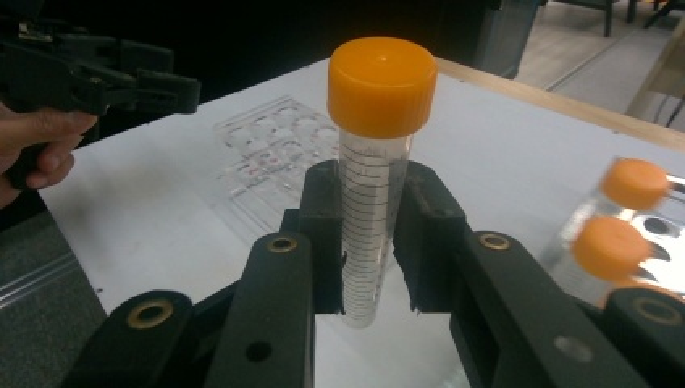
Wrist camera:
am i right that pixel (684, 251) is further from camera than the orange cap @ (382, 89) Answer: Yes.
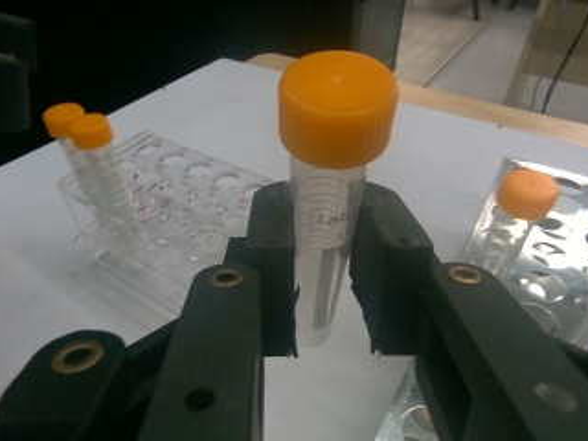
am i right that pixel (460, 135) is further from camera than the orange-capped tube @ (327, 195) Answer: Yes.
